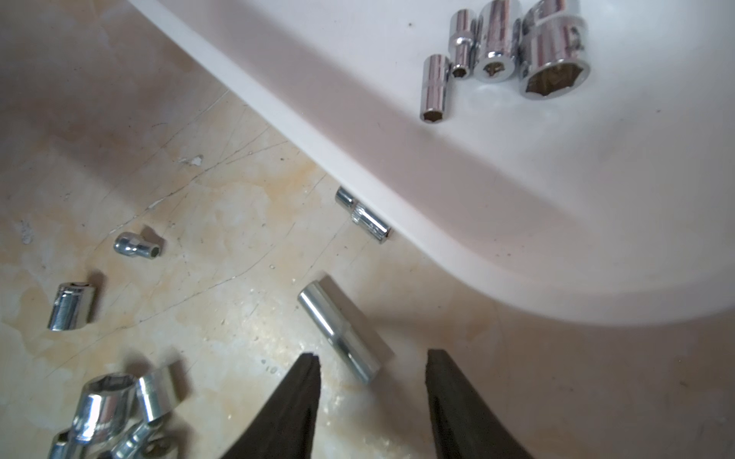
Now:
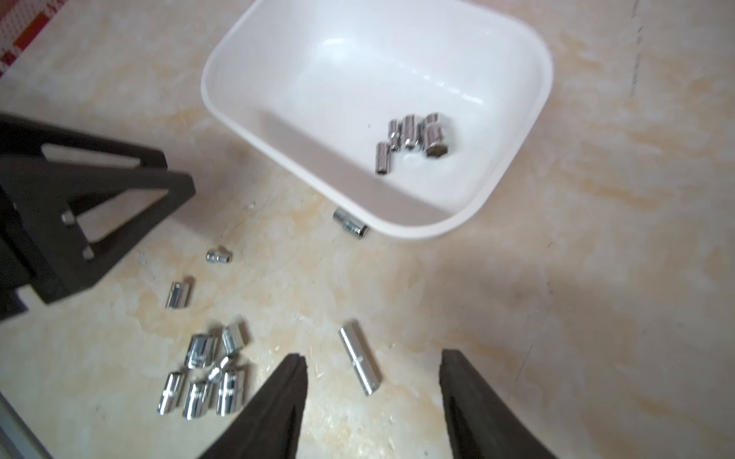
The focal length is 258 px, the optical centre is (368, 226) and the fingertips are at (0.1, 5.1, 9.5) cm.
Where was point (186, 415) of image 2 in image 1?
out of view
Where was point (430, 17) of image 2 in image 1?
out of view
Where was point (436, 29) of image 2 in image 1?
out of view
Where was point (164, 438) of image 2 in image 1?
out of view
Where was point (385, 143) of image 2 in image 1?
[443, 57]
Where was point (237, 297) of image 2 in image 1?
[170, 317]
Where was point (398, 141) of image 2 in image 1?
[471, 54]
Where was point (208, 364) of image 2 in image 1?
[117, 431]
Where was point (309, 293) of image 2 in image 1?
[289, 325]
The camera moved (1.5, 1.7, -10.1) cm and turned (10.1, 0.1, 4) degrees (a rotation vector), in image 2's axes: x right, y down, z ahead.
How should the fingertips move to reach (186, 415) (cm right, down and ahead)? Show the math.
Same point in image 1: out of view, so can't triangulate
Depth by eye ≈ 19.1 cm
Right of the camera ≈ -13.6 cm
Down from the camera ≈ 13.1 cm
Offset = (right, down, depth) - fingertips = (-13.6, 13.1, 19.1) - (0.1, 5.1, 9.5) = (-13.7, 8.0, 9.6) cm
Is that point where the fingertips would close? no
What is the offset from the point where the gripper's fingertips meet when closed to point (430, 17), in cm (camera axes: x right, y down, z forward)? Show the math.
Same point in image 1: out of view, so can't triangulate
Depth by eye ≈ 20.6 cm
Right of the camera ≈ 5.0 cm
Down from the camera ≈ -15.7 cm
Offset = (right, down, depth) - fingertips = (5.0, -15.7, 20.6) - (0.1, 5.1, 9.5) = (4.9, -20.8, 11.1) cm
Is that point where the fingertips would close? no
